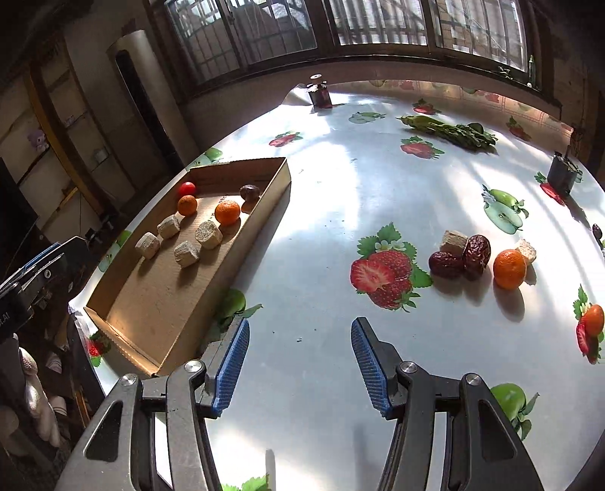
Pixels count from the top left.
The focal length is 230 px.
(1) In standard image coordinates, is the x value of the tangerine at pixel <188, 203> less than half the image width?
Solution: yes
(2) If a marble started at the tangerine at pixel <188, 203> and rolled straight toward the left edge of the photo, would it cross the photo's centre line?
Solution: no
